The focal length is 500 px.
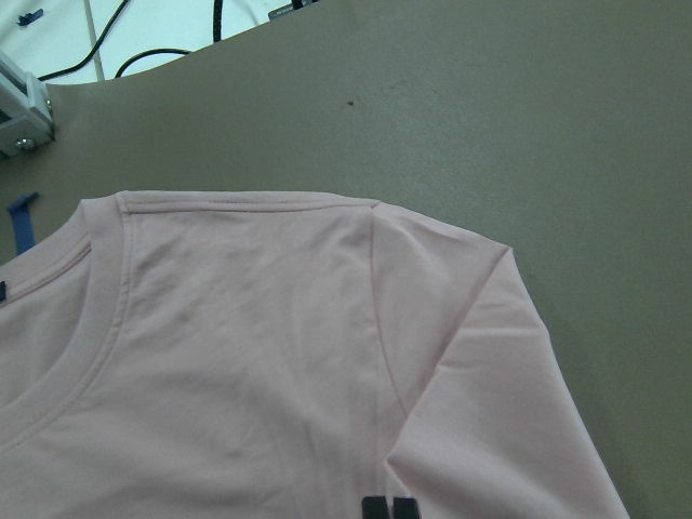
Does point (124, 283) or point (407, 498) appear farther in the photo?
point (124, 283)

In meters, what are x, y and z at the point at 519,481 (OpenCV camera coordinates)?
(0.061, 0.080, 0.177)

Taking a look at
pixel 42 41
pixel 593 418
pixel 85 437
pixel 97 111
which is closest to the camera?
pixel 593 418

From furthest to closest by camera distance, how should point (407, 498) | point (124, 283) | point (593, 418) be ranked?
point (124, 283) > point (593, 418) > point (407, 498)

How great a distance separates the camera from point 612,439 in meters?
0.19

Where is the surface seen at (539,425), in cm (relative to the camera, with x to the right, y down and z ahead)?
(7.2, 6.3, 18.7)

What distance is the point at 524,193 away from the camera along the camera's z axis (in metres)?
0.23

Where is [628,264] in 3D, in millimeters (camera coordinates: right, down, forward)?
(120, 3, 212)

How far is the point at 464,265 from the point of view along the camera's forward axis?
0.22m

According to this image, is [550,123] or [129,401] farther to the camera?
[550,123]

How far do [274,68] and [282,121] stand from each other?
3.8cm

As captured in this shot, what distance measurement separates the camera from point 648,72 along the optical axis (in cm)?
24.6

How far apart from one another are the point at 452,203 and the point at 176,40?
34.5 cm

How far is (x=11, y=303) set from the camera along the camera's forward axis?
0.813 ft

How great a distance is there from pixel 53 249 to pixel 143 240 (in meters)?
0.05

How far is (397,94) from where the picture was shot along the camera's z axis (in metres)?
0.26

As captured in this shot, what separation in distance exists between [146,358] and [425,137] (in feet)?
0.56

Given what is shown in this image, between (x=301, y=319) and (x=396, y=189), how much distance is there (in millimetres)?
77

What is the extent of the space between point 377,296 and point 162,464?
114 millimetres

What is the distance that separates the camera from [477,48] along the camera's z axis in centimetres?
26.7

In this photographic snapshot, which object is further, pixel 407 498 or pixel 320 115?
pixel 320 115

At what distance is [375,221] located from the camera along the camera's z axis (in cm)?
23.3

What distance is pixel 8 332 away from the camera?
0.24 m
